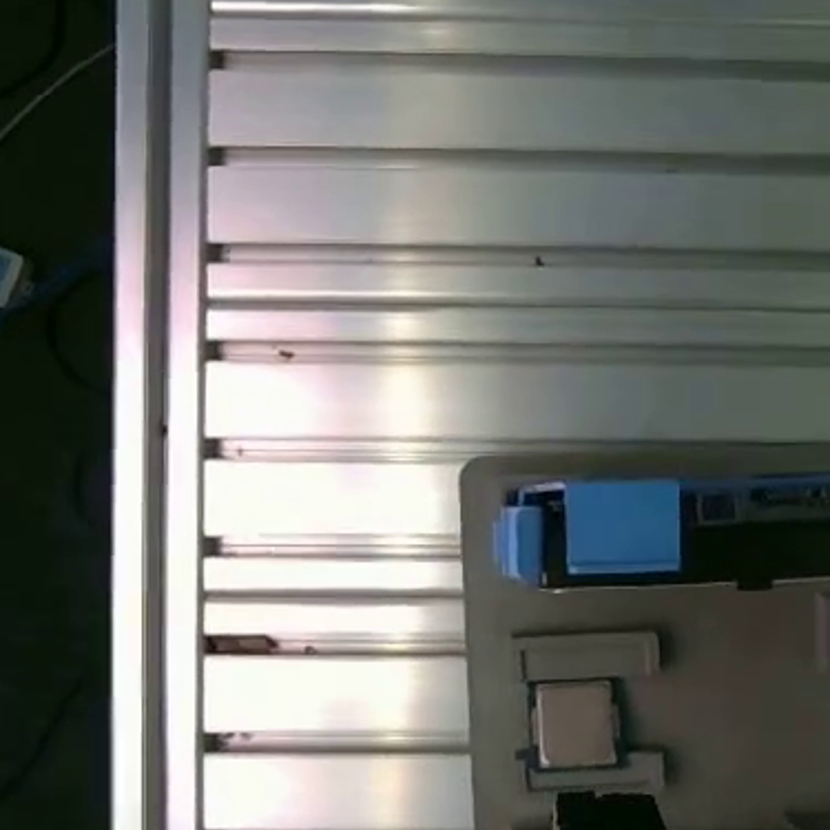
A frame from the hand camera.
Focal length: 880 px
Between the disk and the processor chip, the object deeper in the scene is the processor chip.
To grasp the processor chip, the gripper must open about 33 millimeters.
